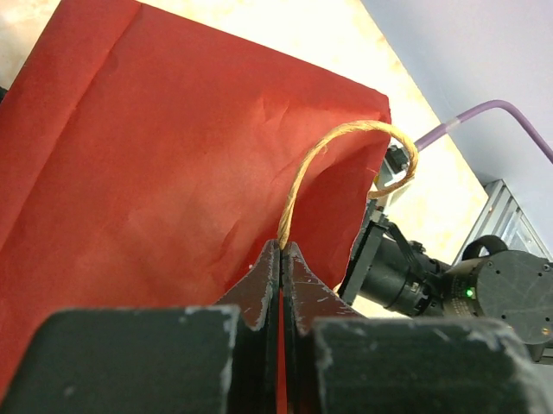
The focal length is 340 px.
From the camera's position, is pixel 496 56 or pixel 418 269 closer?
pixel 418 269

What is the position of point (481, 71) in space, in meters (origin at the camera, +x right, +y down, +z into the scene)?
(0.354, -0.241, 0.588)

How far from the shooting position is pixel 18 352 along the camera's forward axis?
0.576 ft

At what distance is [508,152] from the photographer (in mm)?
647

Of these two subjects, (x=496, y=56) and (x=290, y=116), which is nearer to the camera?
(x=290, y=116)

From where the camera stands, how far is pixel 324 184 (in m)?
0.216

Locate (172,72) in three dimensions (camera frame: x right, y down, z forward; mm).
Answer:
(-78, -96, 240)

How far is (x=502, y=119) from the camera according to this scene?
0.617 meters

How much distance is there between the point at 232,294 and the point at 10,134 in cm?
20.7

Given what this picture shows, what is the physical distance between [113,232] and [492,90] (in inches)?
25.98

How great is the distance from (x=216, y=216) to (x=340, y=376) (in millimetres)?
192

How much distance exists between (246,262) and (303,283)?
11.6 centimetres

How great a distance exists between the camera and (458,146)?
2.289 ft

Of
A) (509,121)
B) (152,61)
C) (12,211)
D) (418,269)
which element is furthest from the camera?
(509,121)

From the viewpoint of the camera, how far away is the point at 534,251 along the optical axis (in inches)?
26.93

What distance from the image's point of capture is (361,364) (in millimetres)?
30

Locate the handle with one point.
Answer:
[352,128]

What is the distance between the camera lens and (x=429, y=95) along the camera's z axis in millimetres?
636
